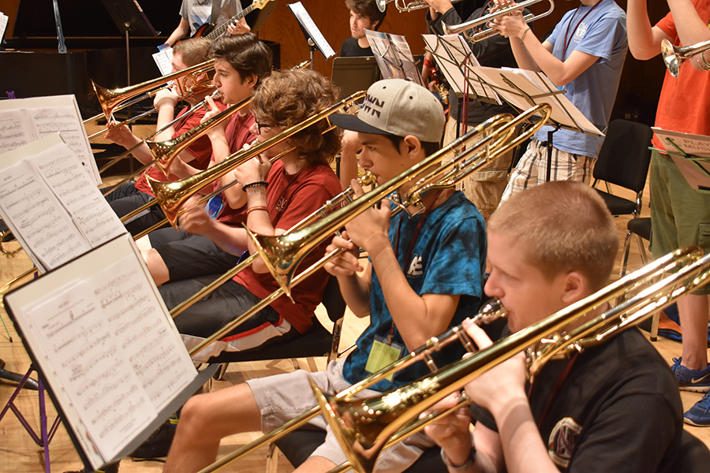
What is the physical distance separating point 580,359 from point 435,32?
2833mm

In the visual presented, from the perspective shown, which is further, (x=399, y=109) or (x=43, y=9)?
(x=43, y=9)

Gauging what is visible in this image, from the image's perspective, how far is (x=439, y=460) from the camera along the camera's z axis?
1.37 m

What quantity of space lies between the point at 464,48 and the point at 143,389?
2.12m

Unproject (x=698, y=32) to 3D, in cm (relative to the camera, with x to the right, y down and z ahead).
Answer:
(119, -71, 209)

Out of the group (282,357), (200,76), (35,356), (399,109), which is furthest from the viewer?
(200,76)

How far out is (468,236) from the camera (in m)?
1.48

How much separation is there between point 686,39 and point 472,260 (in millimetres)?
1333

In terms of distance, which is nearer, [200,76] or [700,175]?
[700,175]

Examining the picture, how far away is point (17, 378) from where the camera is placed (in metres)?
2.51

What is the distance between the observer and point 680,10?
2.12 metres

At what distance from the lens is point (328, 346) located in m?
1.97

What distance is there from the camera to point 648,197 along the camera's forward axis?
17.2ft

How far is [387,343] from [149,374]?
2.17 ft

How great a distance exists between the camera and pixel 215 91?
11.1ft

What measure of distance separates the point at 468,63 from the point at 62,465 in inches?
90.7

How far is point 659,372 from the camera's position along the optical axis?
3.20 feet

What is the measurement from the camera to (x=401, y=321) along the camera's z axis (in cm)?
141

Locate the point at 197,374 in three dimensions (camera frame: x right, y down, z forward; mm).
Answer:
(-302, 265, 1158)

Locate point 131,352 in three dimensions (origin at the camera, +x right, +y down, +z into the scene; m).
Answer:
(-0.38, 0.20, 1.03)

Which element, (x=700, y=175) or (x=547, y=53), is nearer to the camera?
(x=700, y=175)

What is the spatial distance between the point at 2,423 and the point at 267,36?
6575mm

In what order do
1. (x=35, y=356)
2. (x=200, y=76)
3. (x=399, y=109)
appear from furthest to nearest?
(x=200, y=76), (x=399, y=109), (x=35, y=356)
